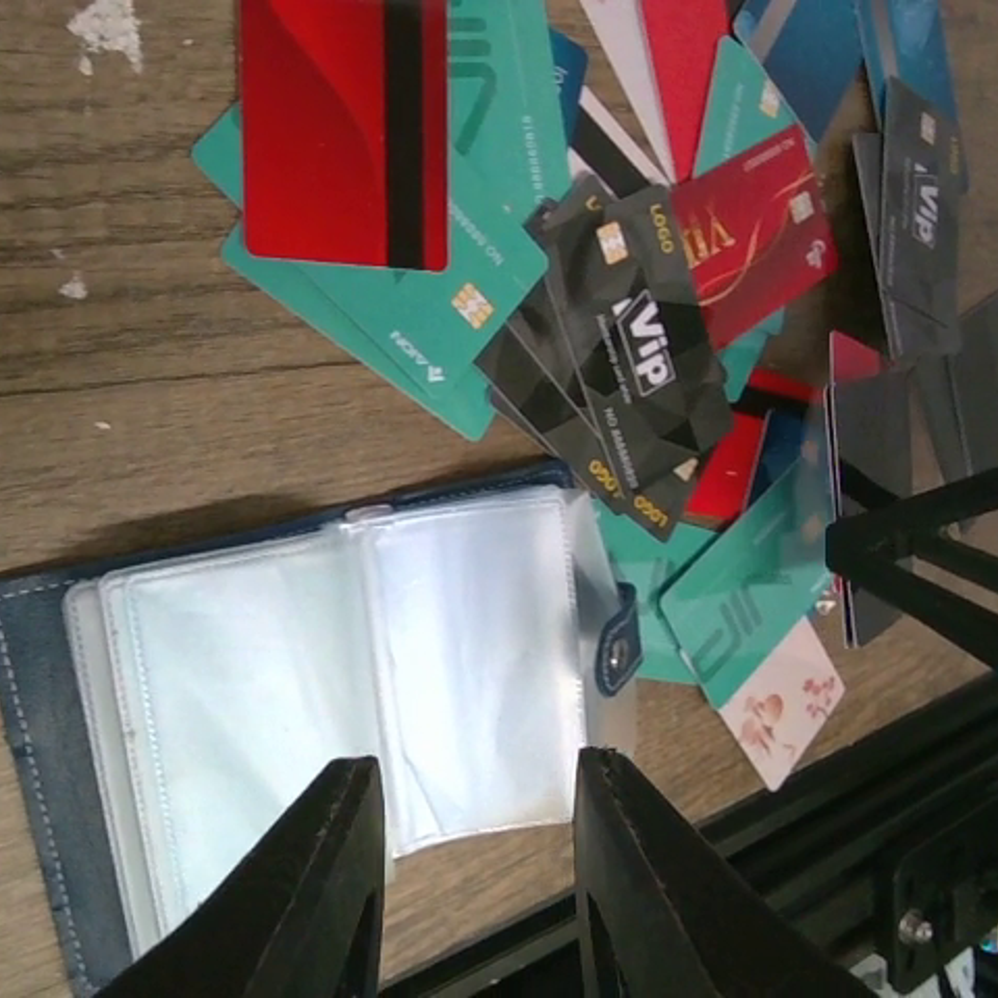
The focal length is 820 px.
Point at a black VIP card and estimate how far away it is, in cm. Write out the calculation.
Position in the image: (649, 369)
Edges: (603, 219), (685, 483)
Apparent span = √((685 − 603)² + (483 − 219)²) = 276 px
Real span ≈ 8.9 cm
Depth = focal length × real span / apparent span = 820 × 8.9 / 276 = 26.4 cm
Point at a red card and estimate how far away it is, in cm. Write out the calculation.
Position in the image: (346, 77)
Edges: (244, 135), (445, 135)
Apparent span = 445 − 244 = 201 px
Real span ≈ 5.3 cm
Depth = focal length × real span / apparent span = 820 × 5.3 / 201 = 21.6 cm
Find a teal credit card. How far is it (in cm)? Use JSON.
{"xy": [755, 583], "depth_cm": 29.6}
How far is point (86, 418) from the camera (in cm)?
18.2
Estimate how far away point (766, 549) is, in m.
0.296
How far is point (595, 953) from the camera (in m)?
0.085
